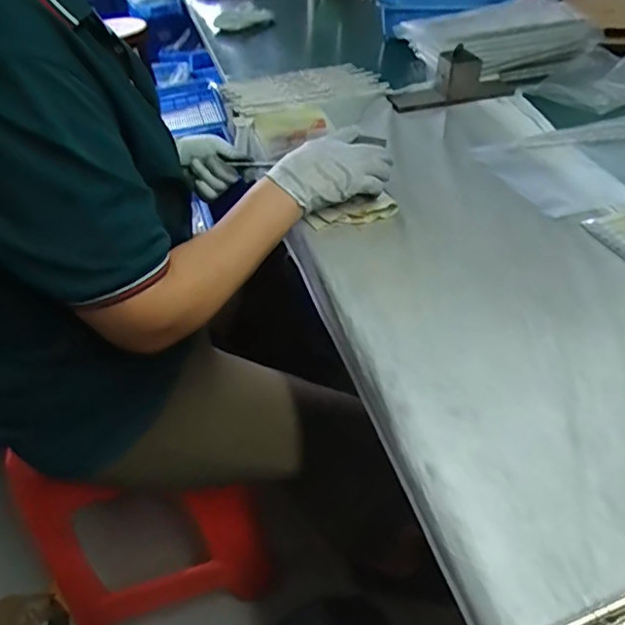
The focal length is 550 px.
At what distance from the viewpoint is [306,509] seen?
102.6 cm

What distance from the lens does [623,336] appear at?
51.4 cm

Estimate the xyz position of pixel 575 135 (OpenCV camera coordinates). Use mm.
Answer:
(388, -262, 817)

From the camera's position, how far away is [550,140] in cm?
81.2

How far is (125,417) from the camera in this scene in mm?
653

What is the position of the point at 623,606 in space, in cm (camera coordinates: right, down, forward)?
(18.6, 17.6, 33.7)

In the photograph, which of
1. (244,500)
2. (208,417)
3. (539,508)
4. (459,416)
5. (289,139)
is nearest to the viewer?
(539,508)

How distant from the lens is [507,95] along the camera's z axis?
924 millimetres

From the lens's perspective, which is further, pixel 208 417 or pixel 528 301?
pixel 208 417

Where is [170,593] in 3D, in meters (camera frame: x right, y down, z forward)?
(-0.260, 0.514, 0.999)

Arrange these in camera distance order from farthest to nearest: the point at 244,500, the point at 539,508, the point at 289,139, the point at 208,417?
the point at 244,500
the point at 289,139
the point at 208,417
the point at 539,508

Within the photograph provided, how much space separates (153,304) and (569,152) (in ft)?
2.057

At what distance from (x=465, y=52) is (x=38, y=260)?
71.5 cm

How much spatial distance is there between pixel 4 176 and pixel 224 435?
0.409m

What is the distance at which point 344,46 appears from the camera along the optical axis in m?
1.640

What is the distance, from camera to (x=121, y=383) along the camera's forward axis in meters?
0.649

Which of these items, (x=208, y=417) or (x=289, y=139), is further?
(x=289, y=139)

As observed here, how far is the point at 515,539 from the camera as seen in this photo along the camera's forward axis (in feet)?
1.224

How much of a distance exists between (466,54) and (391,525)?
845mm

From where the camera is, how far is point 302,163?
24.99 inches

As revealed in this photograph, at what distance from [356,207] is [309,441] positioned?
0.326 meters

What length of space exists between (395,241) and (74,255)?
33.9 centimetres

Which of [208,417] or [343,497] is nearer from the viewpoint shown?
[208,417]
